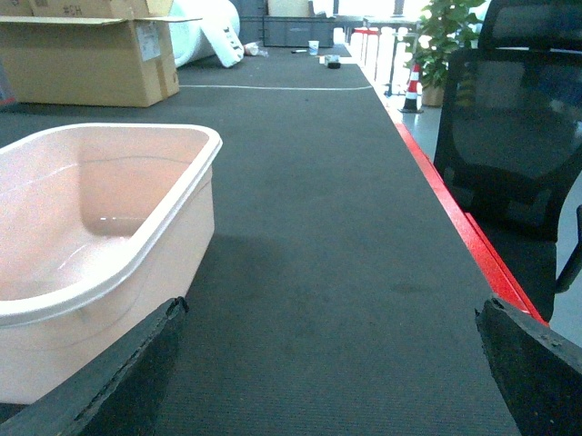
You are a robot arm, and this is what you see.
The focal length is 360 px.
[request] Give the horizontal offset in the image from the fingertips to the red strip at column 500, row 277. A rough figure will do.
[reply] right: 24 centimetres
[request] Robot, how far forward along the gripper's axis is the red strip at column 500, row 277 from your fingertips? A rough figure will do.
[reply] around 28 centimetres
